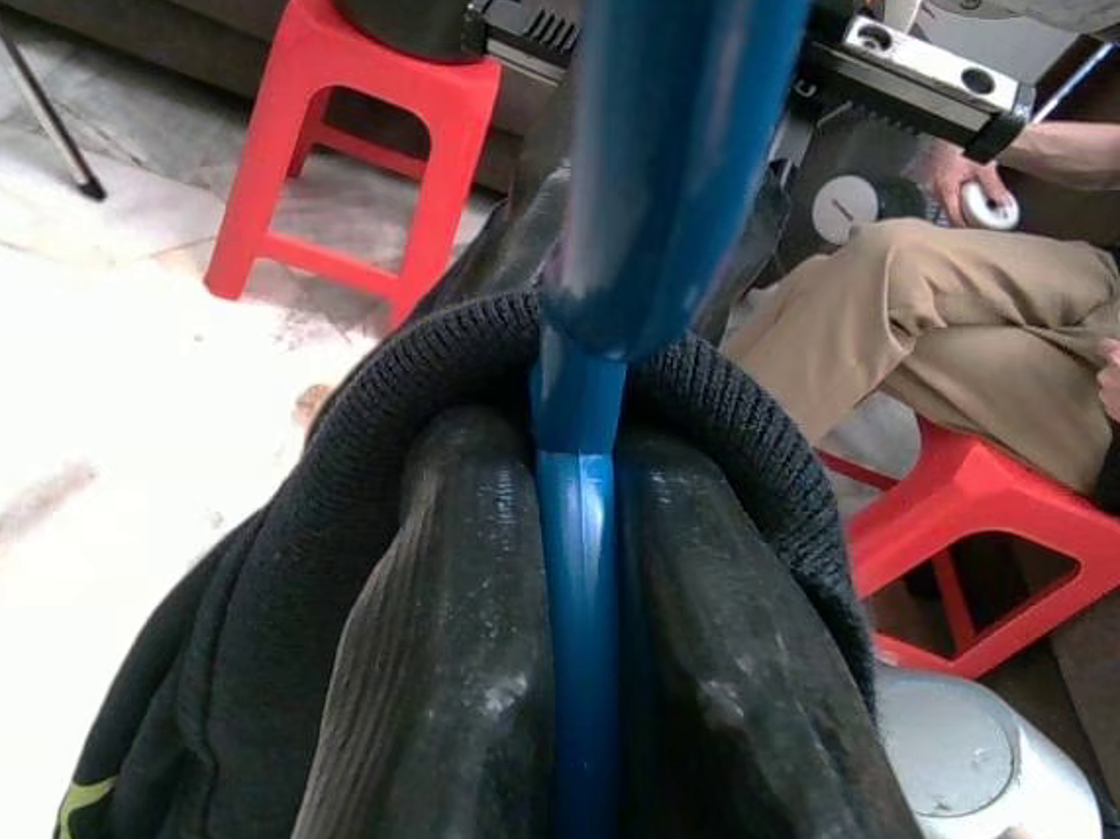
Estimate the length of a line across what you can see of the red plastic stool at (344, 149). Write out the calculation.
Physical size ≈ 29.5 cm
Edge pixels: (252, 123), (469, 186)
Size in pixels = √((469 − 252)² + (186 − 123)²) = 226 px
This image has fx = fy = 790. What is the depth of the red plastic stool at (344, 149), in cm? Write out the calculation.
Distance = focal length × physical size ÷ size in pixels = 790 × 29.5 ÷ 226 = 103.1 cm
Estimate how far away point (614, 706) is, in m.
0.066
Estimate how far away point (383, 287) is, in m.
1.175
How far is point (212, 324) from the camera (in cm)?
112.6
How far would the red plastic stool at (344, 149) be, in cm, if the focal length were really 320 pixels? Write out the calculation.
Distance = focal length × physical size ÷ size in pixels = 320 × 29.5 ÷ 226 = 41.8 cm
